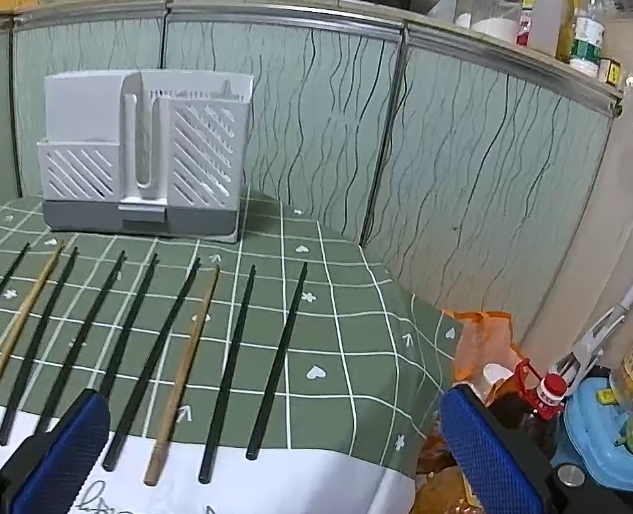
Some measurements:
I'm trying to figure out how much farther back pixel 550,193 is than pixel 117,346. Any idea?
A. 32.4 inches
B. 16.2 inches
B. 16.2 inches
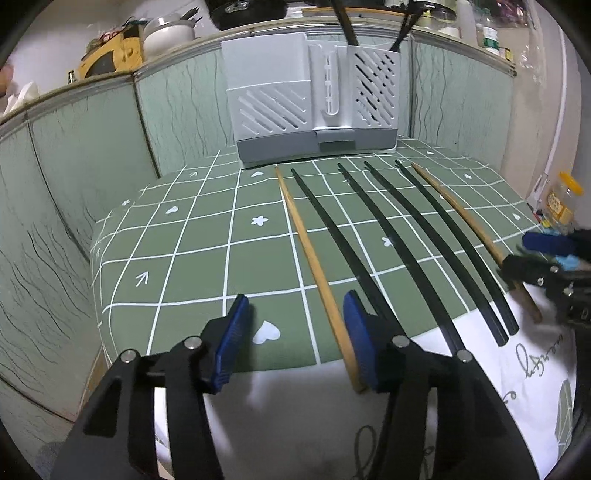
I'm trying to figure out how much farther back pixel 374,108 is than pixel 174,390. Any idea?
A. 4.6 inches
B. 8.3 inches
B. 8.3 inches
